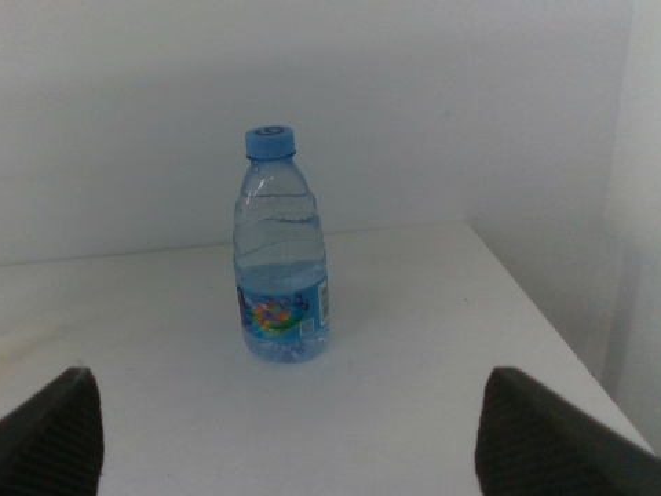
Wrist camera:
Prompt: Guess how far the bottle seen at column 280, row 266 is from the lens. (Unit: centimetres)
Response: 41 centimetres

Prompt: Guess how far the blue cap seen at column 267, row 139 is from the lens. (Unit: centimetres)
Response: 39 centimetres

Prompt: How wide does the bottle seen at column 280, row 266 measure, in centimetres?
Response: 6 centimetres

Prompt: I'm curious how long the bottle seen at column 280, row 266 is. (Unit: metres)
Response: 0.16 metres

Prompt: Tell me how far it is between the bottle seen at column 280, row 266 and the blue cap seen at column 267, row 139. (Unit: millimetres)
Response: 84 millimetres

